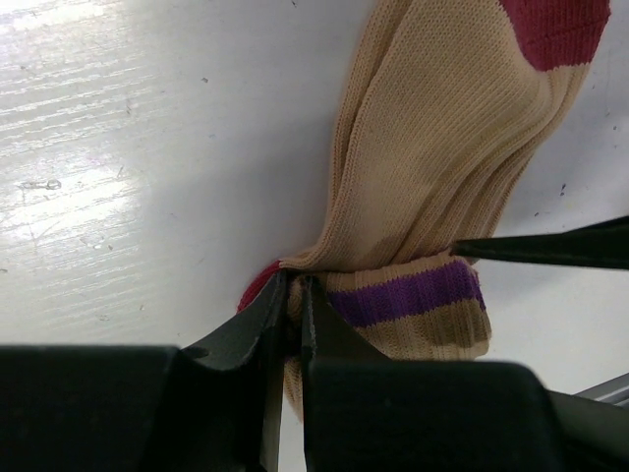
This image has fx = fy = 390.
Prompt: Estimate how far the spot at (171,136) lies from the spot at (402,265) in the physical scene.
A. 0.433 m
B. 0.200 m
C. 0.092 m
Response: C

Prompt: Estimate how far the spot at (169,339) lies from the spot at (142,34) in the physical scene.
A. 0.114 m
B. 0.056 m
Response: A

Prompt: Estimate how far the spot at (368,104) lies from the spot at (600,36) in the physical scene.
A. 0.039 m
B. 0.088 m
C. 0.131 m
D. 0.058 m
Response: B

Prompt: Estimate the distance between the camera and the spot at (402,265).
A. 0.145 m
B. 0.093 m
C. 0.060 m
Response: A

Prompt: What's the depth to the spot at (600,36)?
A. 0.135 m
B. 0.083 m
Response: A

